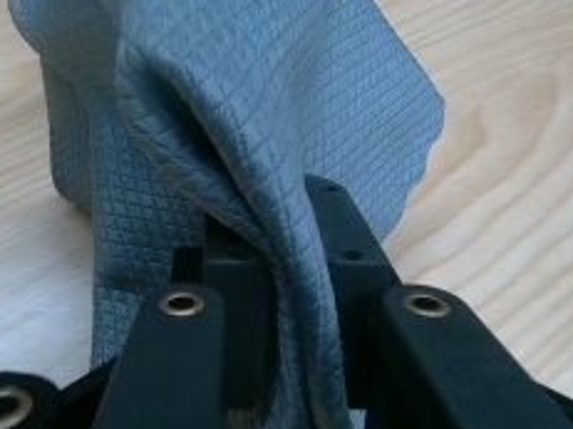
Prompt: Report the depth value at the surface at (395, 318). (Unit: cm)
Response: roughly 7.1 cm

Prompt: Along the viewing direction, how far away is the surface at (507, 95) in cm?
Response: roughly 23.1 cm

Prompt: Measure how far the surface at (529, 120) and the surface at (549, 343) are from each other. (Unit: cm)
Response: roughly 9.4 cm

